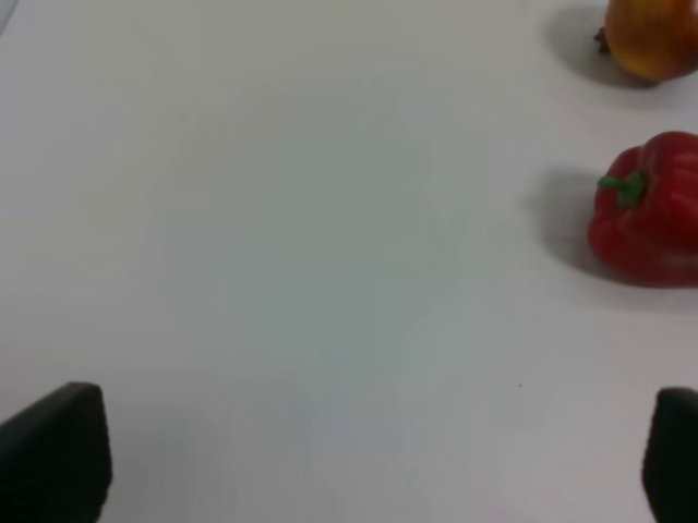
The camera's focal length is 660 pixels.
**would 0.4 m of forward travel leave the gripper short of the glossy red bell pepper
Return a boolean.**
False

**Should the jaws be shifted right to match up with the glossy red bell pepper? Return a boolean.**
True

